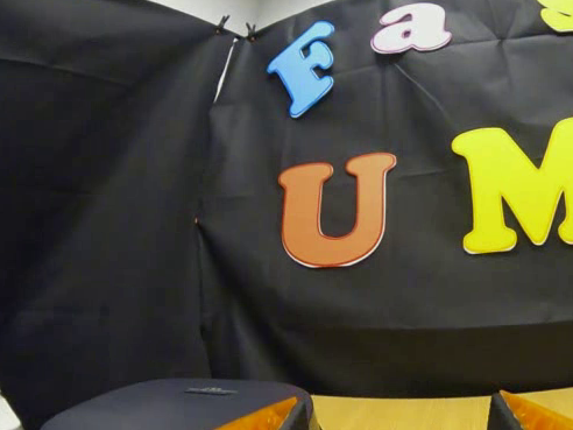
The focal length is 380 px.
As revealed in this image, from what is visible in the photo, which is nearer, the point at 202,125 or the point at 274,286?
the point at 274,286

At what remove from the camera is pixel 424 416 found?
20.83 inches

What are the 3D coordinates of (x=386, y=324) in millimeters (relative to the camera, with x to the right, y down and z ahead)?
(192, 250, 688)

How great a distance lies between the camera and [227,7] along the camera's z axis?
161.6 cm

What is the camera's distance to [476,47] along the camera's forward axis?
683 mm

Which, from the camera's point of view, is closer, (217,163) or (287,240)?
(287,240)

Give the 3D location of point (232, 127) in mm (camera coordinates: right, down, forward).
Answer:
(-177, -298, 1101)

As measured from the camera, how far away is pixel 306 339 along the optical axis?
0.794m

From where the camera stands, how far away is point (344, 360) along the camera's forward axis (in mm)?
736

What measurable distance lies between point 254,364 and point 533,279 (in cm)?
70.8

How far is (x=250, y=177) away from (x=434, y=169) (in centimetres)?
50.6

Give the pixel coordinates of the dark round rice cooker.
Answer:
(182, 410)

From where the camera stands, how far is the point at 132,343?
2.843 feet

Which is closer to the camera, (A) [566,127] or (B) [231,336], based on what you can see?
(A) [566,127]

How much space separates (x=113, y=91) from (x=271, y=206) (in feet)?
1.998

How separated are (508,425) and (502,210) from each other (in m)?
0.605

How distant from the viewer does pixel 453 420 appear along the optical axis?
1.600 ft

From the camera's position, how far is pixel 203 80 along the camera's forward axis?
44.95 inches
